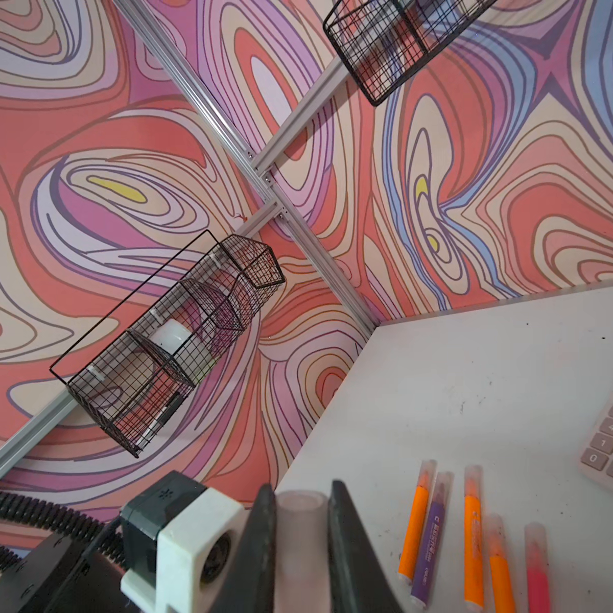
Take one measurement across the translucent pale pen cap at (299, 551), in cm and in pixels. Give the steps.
Actual span ≈ 1.0 cm
Opposite edges: (276, 551), (327, 551)
Span in the image = 327 - 276 = 51 px
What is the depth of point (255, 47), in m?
0.623
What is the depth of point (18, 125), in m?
0.582
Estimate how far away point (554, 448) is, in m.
0.364
